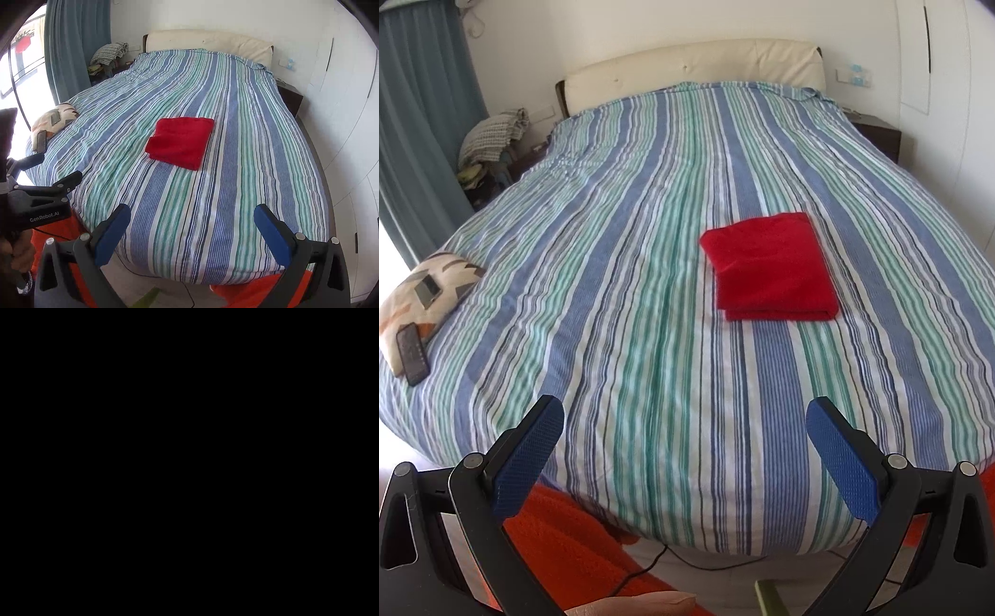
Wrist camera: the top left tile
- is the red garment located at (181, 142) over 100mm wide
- yep
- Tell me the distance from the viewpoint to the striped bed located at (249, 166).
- I'd say 463mm.
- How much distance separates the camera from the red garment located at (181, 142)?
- Depth: 494mm.
